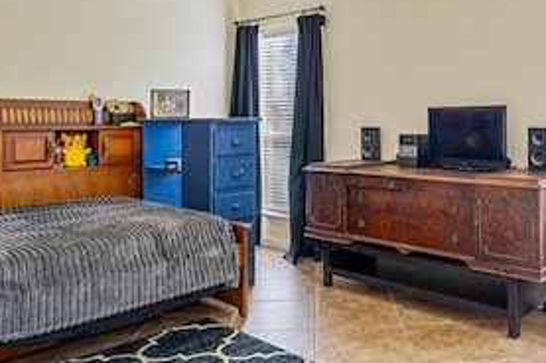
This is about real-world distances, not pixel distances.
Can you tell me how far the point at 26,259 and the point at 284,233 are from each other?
2793 millimetres

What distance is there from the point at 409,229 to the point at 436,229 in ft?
0.67

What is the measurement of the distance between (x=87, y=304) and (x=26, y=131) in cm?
173

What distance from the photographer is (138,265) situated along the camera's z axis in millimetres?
3250

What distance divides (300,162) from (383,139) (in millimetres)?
824

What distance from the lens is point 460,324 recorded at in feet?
11.0

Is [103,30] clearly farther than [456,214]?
Yes

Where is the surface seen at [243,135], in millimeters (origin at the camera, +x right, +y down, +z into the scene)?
(-208, -384, 4581)

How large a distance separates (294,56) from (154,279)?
267 cm

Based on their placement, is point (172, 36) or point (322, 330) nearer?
point (322, 330)

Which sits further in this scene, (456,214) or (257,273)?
(257,273)

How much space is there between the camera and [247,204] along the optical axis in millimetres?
4626

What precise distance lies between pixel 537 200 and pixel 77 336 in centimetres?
249

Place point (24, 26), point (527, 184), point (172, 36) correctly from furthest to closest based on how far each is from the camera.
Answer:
point (172, 36), point (24, 26), point (527, 184)

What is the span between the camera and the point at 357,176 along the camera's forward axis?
3.83 meters

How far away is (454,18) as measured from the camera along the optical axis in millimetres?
3755

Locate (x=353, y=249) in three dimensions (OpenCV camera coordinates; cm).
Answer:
(58, 45, 401)

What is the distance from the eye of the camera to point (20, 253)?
300 centimetres

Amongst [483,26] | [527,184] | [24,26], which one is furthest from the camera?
[24,26]

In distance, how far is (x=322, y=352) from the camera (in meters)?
3.10

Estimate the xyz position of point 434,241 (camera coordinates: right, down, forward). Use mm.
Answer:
(992, 357, 3430)

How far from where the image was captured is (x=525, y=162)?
3.45 m

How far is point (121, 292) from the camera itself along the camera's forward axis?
319cm
